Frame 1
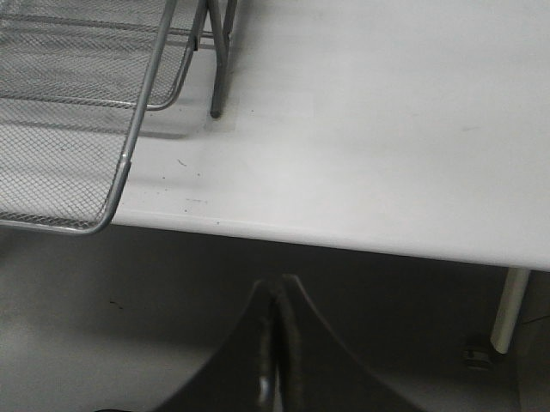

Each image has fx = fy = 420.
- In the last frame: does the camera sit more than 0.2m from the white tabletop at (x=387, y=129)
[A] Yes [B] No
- [A] Yes
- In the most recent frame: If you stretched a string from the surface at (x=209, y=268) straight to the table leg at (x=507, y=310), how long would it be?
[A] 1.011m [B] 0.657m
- [B] 0.657m
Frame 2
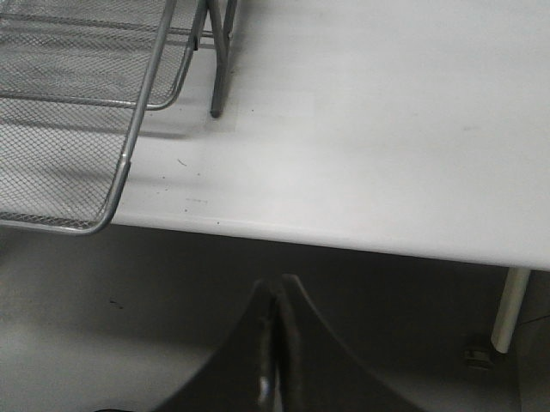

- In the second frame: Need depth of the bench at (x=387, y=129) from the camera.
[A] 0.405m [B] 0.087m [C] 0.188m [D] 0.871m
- [A] 0.405m
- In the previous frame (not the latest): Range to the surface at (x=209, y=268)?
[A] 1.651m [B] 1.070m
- [B] 1.070m
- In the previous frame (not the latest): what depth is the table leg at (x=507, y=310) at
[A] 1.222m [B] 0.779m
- [B] 0.779m
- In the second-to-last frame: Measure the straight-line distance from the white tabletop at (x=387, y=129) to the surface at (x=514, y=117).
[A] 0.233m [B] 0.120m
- [B] 0.120m
